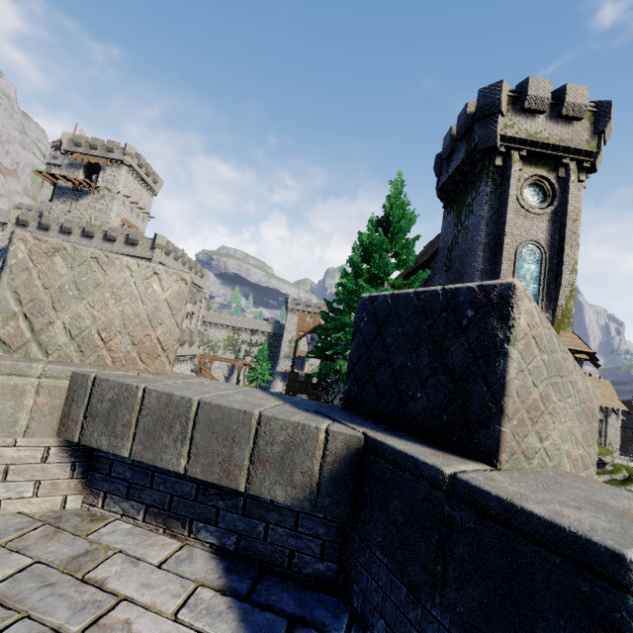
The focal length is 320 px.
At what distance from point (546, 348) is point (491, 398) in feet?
1.60

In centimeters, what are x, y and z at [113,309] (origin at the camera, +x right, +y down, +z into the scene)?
(-179, -7, 279)

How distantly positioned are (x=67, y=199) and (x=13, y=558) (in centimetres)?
6413

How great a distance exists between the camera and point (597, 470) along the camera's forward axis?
96.1 ft

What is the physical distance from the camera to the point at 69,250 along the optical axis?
8.63 ft

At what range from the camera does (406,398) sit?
2121mm

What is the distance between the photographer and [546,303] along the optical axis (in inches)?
690

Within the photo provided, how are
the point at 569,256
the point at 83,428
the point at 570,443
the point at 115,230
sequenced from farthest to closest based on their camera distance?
1. the point at 115,230
2. the point at 569,256
3. the point at 83,428
4. the point at 570,443

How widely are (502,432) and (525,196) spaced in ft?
71.1

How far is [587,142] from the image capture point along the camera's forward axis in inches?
711

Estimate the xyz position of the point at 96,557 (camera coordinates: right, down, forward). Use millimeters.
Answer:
(-1383, 1514, 1989)

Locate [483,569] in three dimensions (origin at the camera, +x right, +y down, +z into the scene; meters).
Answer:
(0.64, 0.96, 1.21)

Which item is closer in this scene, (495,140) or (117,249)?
(495,140)

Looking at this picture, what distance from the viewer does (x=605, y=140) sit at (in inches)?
728

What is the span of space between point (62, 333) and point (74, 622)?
1.95 meters

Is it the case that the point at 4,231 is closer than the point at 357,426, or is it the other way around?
the point at 357,426

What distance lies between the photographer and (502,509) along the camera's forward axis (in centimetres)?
119

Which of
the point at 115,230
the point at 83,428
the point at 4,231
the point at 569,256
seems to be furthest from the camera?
the point at 4,231

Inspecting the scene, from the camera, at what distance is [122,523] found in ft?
7.60

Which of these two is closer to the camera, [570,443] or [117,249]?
[570,443]

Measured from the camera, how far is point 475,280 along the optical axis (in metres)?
17.8

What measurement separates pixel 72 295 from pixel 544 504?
3.35 meters

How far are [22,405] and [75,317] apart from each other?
2.41 ft
